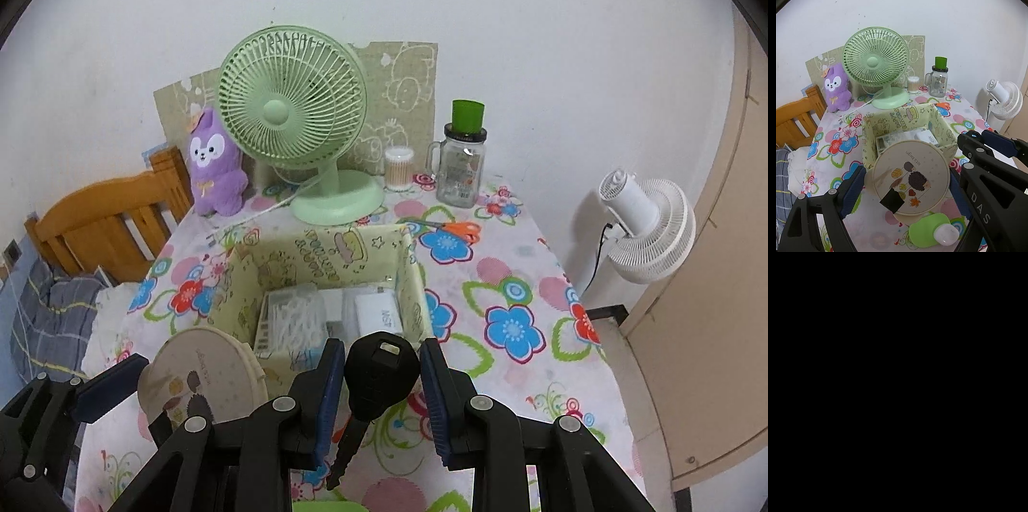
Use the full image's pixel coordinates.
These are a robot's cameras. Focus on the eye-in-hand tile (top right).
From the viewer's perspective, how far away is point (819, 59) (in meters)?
0.403

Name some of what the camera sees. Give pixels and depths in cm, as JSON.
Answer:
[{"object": "round beige tin", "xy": [910, 176], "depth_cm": 10.0}, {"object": "green cap", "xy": [941, 62], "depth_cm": 42.5}, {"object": "yellow-green fabric box", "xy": [909, 118], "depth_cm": 33.7}, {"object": "purple plush", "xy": [837, 89], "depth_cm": 45.0}, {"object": "green desk fan", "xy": [875, 64], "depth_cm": 31.5}, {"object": "green bottle", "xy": [929, 230], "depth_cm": 17.0}]

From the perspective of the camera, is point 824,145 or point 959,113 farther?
point 959,113

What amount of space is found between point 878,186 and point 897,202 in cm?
2.2

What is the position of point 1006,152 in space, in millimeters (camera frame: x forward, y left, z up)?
(87, -111, -25)

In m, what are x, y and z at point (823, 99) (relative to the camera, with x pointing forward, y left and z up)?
(0.537, 0.428, 0.155)

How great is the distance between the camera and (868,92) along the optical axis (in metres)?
0.594

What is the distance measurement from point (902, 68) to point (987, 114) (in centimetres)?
66.3

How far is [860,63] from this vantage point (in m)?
0.309

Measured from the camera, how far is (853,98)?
23.07 inches

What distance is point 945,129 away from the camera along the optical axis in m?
0.265

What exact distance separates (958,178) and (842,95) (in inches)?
20.84

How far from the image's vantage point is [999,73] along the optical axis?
62.7cm

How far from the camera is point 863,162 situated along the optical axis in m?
0.203

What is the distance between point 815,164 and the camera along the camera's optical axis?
30.9cm

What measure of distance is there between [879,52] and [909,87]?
0.928 feet

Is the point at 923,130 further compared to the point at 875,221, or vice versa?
the point at 923,130

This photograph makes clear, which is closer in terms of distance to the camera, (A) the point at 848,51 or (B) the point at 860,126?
(A) the point at 848,51
